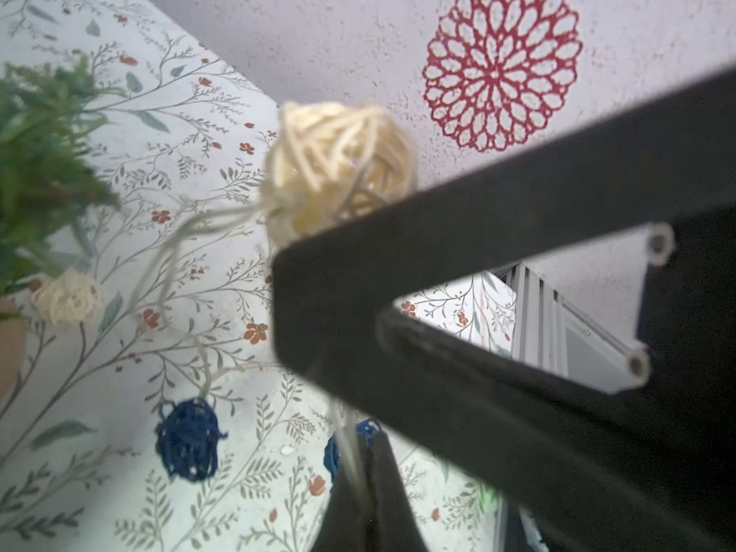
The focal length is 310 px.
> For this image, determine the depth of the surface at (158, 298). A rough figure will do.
23 cm
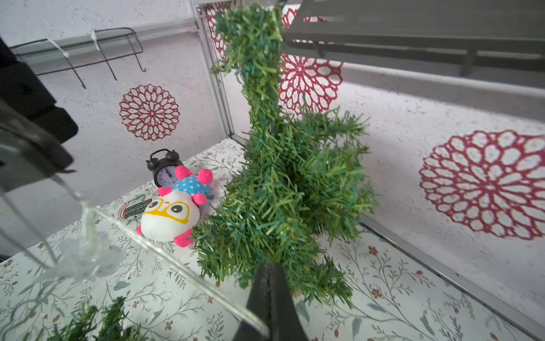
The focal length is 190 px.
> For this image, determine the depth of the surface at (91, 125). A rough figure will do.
53 cm
